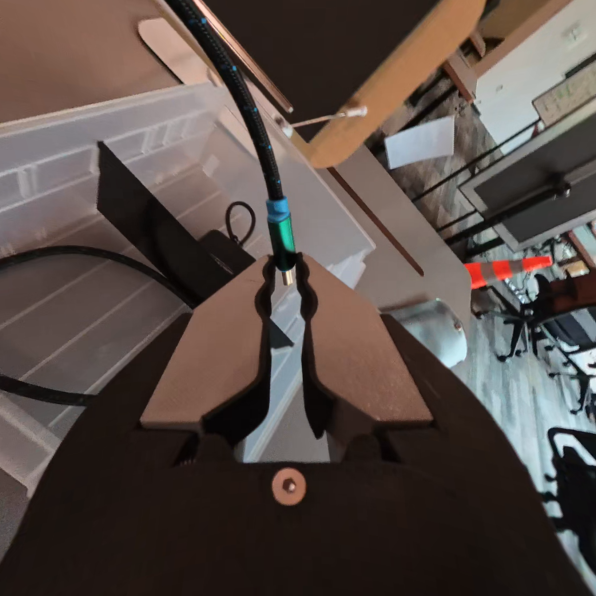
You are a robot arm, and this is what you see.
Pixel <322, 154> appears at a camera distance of 31.6 cm.
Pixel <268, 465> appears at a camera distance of 5.4 cm.
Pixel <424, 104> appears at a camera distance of 350.2 cm.
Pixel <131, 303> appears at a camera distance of 24.2 cm.
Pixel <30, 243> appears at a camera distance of 20.8 cm.
